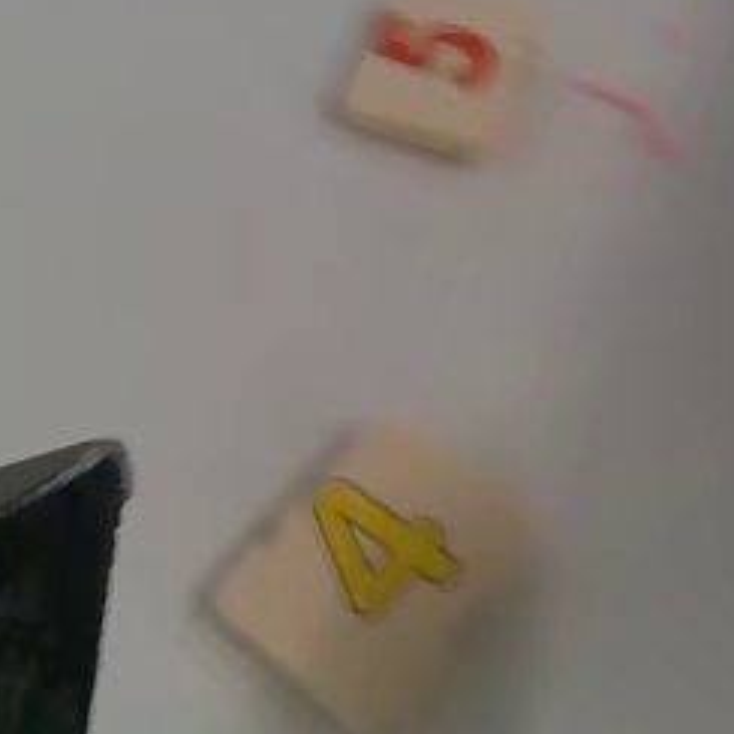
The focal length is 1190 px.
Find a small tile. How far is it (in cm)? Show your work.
Position in the image: (371, 570)
Edges: (295, 493), (460, 634)
Span in pixels = sqrt((460 - 295)^2 + (634 - 493)^2) = 217 px
Real span ≈ 2.7 cm
Distance = focal length * real span / span in pixels = 1190 * 2.7 / 217 = 14.8 cm
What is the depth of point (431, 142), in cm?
19.0
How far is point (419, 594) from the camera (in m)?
0.141
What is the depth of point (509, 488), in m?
0.155
